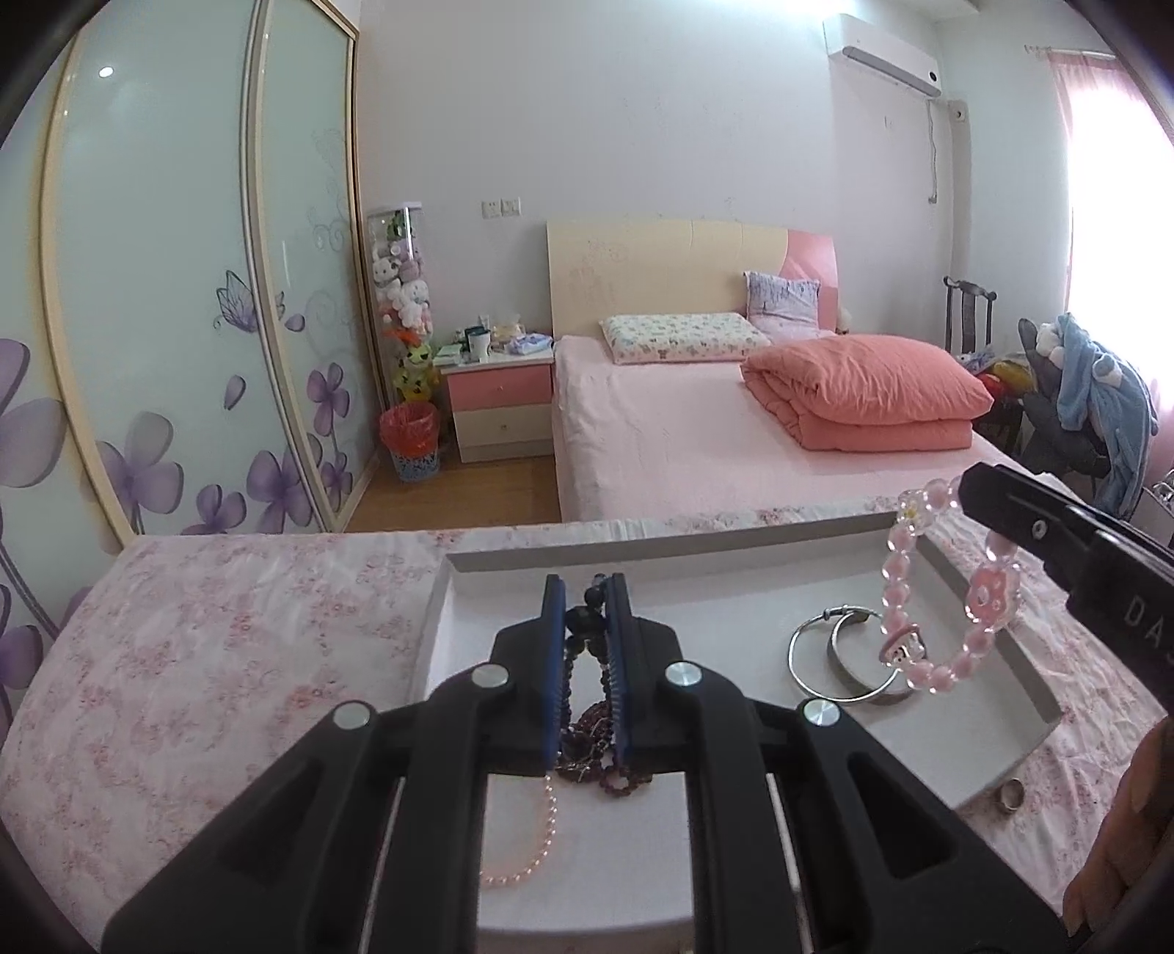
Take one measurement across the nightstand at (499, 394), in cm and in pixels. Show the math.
Physical span ≈ 45.7 cm
Edges: (496, 353), (505, 458)
Span in pixels = √((505 - 496)² + (458 - 353)²) = 105 px
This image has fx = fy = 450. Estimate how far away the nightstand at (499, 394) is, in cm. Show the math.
Depth = focal length × physical span / span in pixels = 450 × 45.7 / 105 = 195.9 cm
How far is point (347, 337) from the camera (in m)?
1.679
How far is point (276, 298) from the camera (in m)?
1.105
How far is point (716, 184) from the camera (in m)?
1.755
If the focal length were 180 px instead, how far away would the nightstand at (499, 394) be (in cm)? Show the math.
Depth = focal length × physical span / span in pixels = 180 × 45.7 / 105 = 78.3 cm
